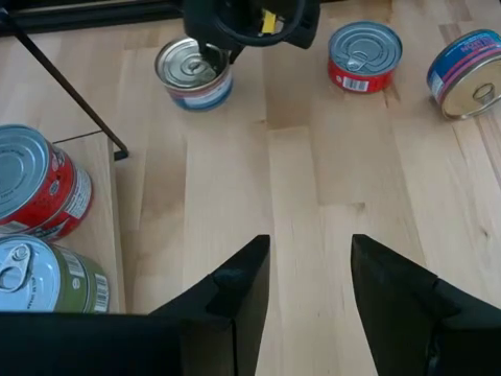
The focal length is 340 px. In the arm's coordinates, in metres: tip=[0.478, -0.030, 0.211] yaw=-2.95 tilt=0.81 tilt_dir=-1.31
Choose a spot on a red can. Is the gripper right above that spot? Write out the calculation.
Red can: pixel (17, 193)
Going straight down, the gripper lands at: (310, 318)
Error right in the image ≈ -0.218 m
Error up in the image ≈ 0.078 m
Image right, in the arm's axes = (cos(yaw), sin(yaw)) = (cos(-2.95), sin(-2.95)) = (-0.982, -0.190)
Image up, in the arm's axes = (-sin(yaw), cos(yaw)) = (0.190, -0.982)
Move = error right × image right + error up × image up = -0.218 × (-0.982, -0.190) + 0.078 × (0.190, -0.982) = (0.229, -0.035) m
Target = tip + move = (0.478, -0.030) + (0.229, -0.035) = (0.707, -0.065) m
Length of the move = √(0.229² + (-0.035)²) = 0.232 m
Lined up (within 0.02 m)? 0.232 ≥ 0.02, so no
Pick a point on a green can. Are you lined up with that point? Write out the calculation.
Green can: pixel (22, 276)
Going straight down, the gripper lands at: (310, 318)
Error right in the image ≈ -0.193 m
Error up in the image ≈ 0.016 m
Image right, in the arm's axes = (cos(yaw), sin(yaw)) = (cos(-2.95), sin(-2.95)) = (-0.982, -0.190)
Image up, in the arm's axes = (-sin(yaw), cos(yaw)) = (0.190, -0.982)
Move = error right × image right + error up × image up = -0.193 × (-0.982, -0.190) + 0.016 × (0.190, -0.982) = (0.193, 0.021) m
Target = tip + move = (0.478, -0.030) + (0.193, 0.021) = (0.671, -0.009) m
Length of the move = √(0.193² + 0.021²) = 0.194 m
Lined up (within 0.02 m)? 0.194 ≥ 0.02, so no
